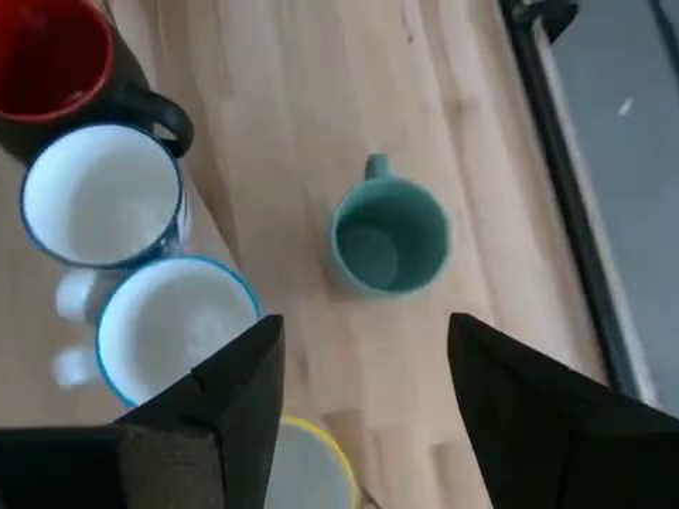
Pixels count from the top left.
[request] How far forward, along the gripper's axis, is the dark red mug at 47,72 from the tips of the jaws? In centimeters, please.
[reply] 21.9 centimeters ahead.
[request] How far forward, along the gripper's axis, is the blue-rimmed mug at 180,308 from the tips of the jaws? In centimeters, please.
[reply] 12.4 centimeters ahead.
[request] How far forward, along the gripper's axis, is the teal-green mug at 391,224 from the tips of the jaws? In centimeters, please.
[reply] 29.0 centimeters ahead.
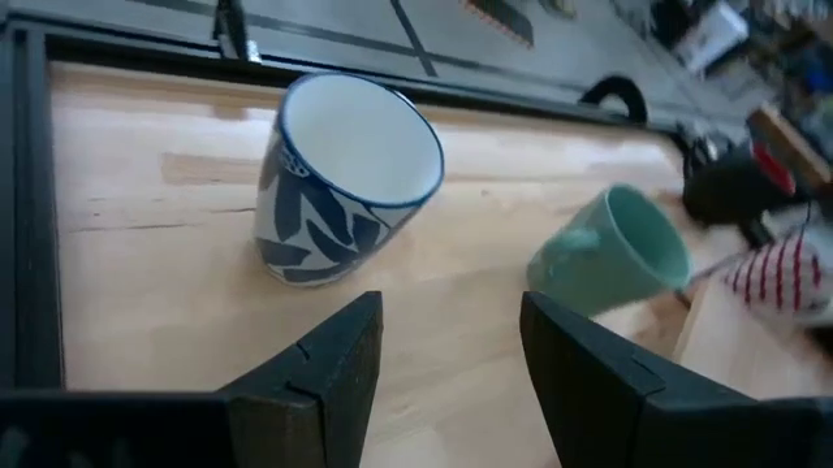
[request] How far forward, along the gripper's axis, is the teal-green mug at 612,260 from the tips of the jaws? In centimeters, please.
[reply] 17.5 centimeters ahead.
[request] How far forward, along the gripper's axis, is the white-and-blue mug at 352,170 from the tips of the jaws? In centimeters, please.
[reply] 15.6 centimeters ahead.
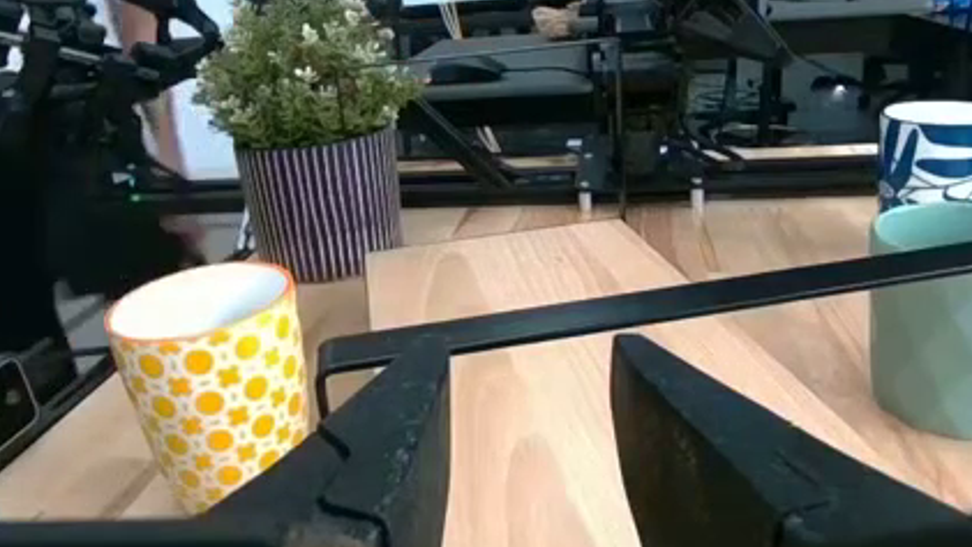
[request] How far forward, along the gripper's axis, is the teal-green mug from the tips of the jaws? In centimeters, please.
[reply] 21.3 centimeters ahead.
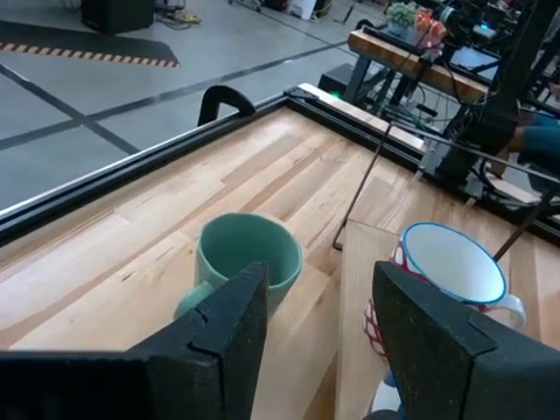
[request] How far forward, along the gripper's axis, is the red-patterned mug at 438,254 from the tips of the jaws? In centimeters, please.
[reply] 17.3 centimeters ahead.
